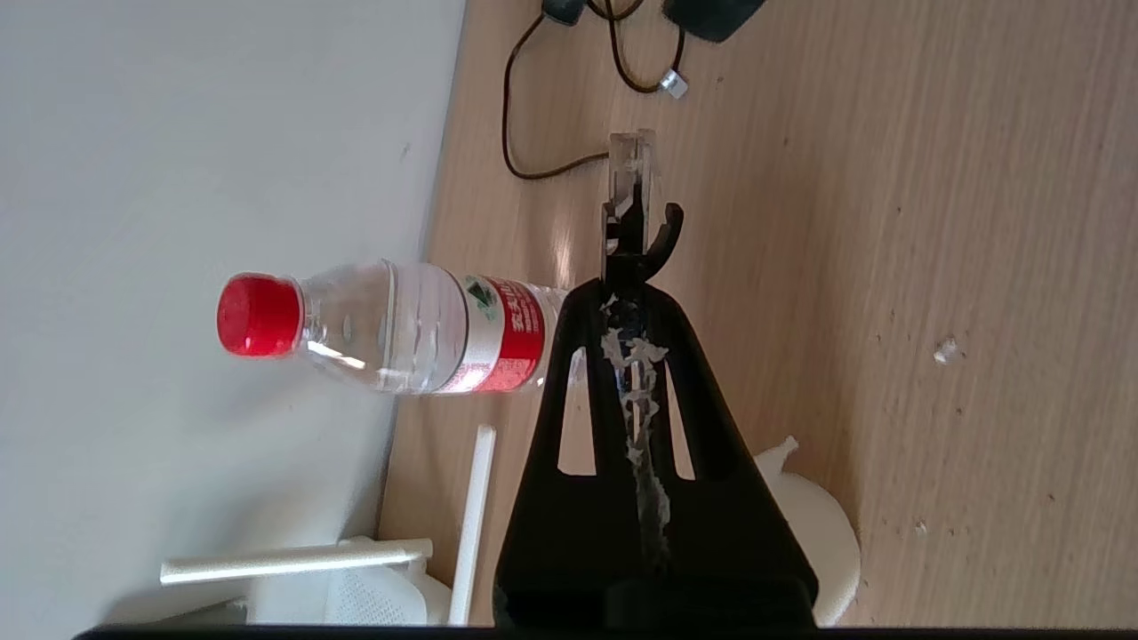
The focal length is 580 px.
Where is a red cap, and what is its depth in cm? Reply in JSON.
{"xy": [259, 305], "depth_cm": 21.9}
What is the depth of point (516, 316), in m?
0.312
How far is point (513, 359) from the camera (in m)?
0.311
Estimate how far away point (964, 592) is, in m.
0.253
